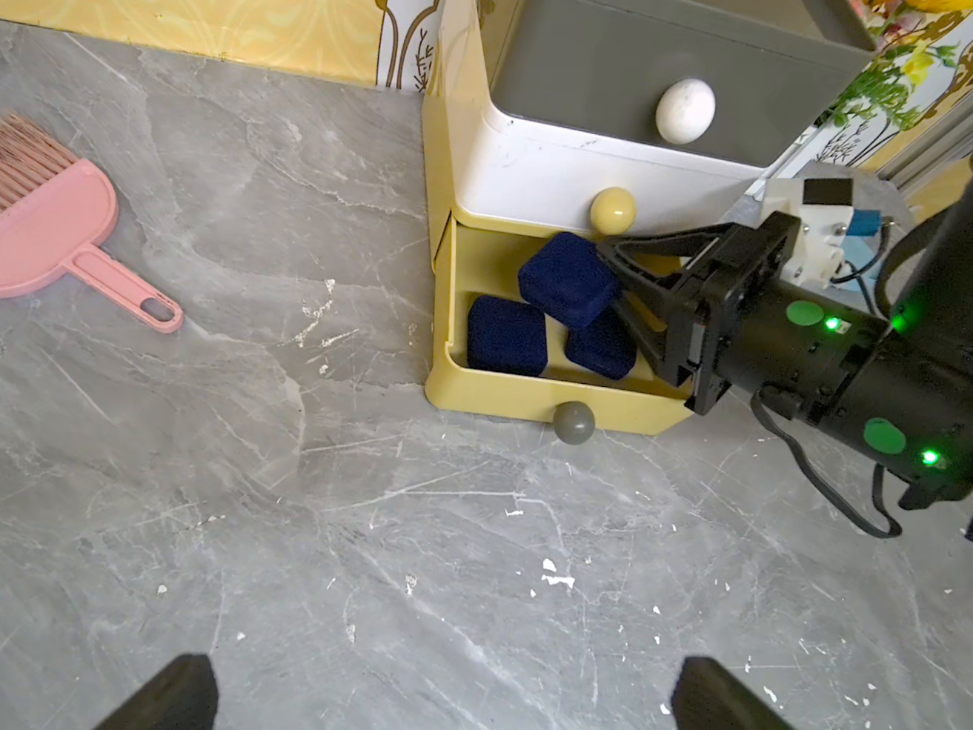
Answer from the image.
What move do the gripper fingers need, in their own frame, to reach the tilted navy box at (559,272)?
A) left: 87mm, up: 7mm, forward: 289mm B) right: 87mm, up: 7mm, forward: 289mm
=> B
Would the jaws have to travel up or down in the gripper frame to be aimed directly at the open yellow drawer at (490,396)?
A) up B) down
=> B
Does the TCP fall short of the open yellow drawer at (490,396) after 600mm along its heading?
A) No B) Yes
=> A
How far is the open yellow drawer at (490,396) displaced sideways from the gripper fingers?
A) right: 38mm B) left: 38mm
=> A
